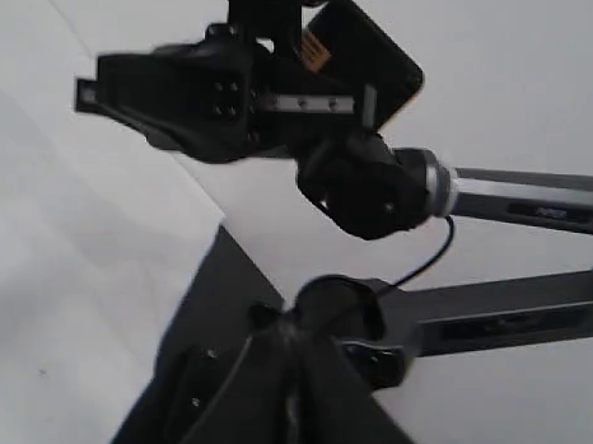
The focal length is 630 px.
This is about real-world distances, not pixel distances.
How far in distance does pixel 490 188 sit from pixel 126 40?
54.1 cm

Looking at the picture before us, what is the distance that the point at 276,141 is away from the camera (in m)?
0.348

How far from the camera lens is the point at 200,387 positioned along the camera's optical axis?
452 mm

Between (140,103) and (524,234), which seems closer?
(140,103)

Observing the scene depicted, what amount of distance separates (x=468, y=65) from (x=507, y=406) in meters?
0.406

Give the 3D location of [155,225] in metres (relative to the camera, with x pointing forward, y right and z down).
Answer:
(0.650, -0.146, 0.004)

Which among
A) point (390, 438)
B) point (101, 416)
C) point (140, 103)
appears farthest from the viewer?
point (101, 416)

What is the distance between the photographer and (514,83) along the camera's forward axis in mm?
710

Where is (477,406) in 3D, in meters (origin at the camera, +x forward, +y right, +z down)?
(0.775, 0.219, 0.223)

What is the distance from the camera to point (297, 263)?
836 millimetres

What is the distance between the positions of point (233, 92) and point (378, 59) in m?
0.101

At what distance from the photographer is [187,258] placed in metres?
0.665

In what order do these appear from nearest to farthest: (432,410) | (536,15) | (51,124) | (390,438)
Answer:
1. (390,438)
2. (51,124)
3. (536,15)
4. (432,410)

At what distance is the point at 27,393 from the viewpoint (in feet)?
1.231

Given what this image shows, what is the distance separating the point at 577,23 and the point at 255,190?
0.416m

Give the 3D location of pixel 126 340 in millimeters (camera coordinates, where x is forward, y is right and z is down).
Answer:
(489, -132, 92)

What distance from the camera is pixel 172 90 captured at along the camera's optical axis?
31.3 cm

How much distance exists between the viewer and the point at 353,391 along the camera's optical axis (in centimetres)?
9.3

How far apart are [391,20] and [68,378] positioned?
0.523 m

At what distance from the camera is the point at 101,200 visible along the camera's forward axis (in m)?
0.587

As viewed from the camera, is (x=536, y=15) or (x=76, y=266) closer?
(x=76, y=266)

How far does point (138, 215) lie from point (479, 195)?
1.185ft
